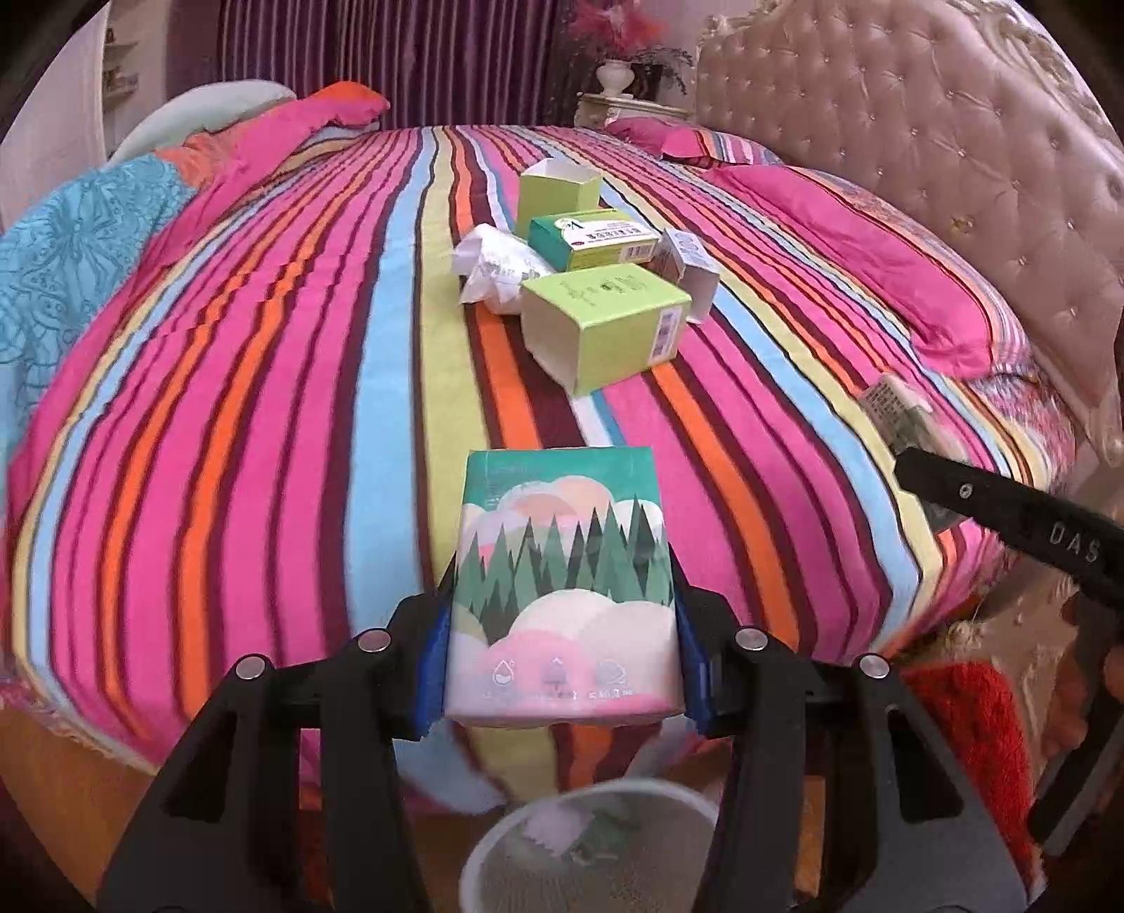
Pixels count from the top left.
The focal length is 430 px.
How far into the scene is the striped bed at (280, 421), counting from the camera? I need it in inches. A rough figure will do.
roughly 8in
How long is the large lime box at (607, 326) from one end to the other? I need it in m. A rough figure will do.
roughly 0.10m
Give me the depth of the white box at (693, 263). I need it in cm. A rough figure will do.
roughly 28cm
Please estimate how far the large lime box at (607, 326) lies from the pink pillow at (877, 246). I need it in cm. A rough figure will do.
roughly 61cm
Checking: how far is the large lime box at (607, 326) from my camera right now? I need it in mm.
roughly 212mm
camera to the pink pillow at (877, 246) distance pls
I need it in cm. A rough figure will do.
roughly 48cm
